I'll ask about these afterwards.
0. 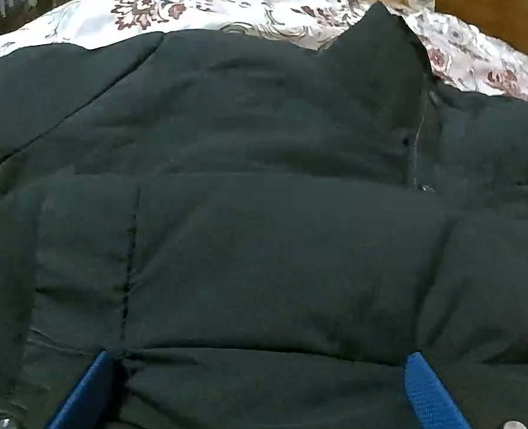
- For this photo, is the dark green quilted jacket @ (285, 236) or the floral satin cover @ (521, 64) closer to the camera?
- The dark green quilted jacket, I think.
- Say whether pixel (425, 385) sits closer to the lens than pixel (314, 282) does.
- yes
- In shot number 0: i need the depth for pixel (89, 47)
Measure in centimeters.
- I'd say 31.4 cm.
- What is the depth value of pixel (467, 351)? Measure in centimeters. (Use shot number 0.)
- It's 12.0 cm away.
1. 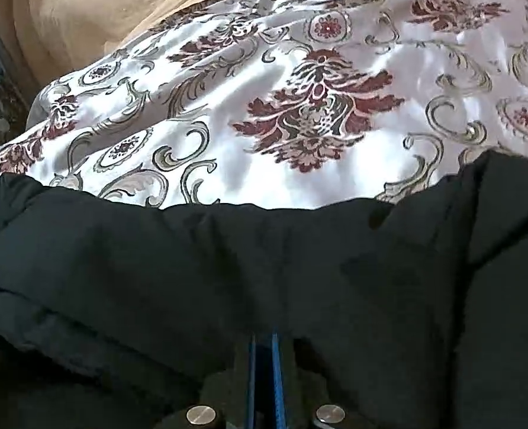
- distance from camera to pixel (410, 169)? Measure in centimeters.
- Approximately 23.3 cm.
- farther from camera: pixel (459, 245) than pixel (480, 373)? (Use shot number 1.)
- yes
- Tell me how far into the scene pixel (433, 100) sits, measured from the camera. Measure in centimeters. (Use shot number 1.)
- 28.1 cm, roughly.
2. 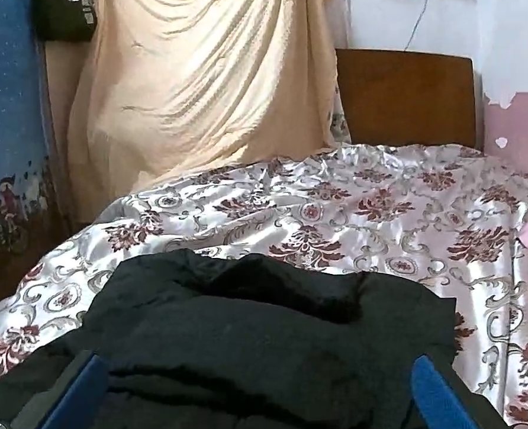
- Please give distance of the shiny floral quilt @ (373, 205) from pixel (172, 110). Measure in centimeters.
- Best guess: 89.8 cm.
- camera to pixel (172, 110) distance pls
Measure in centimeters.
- 139.4 cm or so.
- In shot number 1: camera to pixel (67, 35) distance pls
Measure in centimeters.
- Close to 90.9 cm.
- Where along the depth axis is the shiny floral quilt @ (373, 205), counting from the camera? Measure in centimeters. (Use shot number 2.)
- Maybe 90.9 cm.
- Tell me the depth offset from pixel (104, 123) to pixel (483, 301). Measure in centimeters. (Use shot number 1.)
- Around -27.2 cm, I think.
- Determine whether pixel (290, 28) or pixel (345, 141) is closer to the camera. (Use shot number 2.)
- Going with pixel (290, 28).
